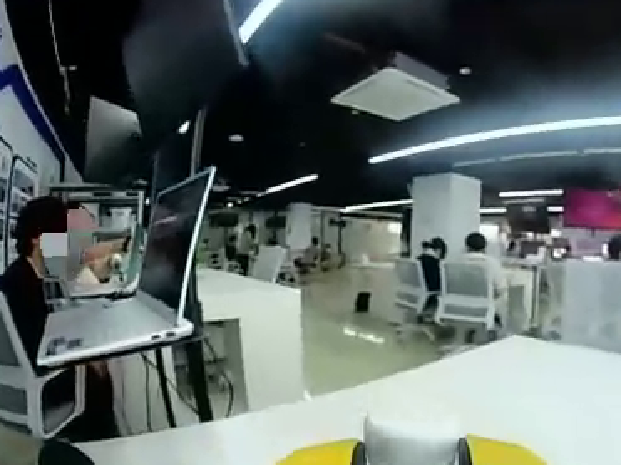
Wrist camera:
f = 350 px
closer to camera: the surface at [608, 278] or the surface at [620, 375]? The surface at [620, 375] is closer.
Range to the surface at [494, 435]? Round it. Roughly 0.43 metres from the viewpoint.
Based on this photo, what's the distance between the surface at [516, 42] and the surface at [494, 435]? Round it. Best guess: 2.65 metres.
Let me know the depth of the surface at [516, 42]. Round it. 2.04 metres or so.
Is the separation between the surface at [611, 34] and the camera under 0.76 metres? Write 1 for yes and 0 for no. 0
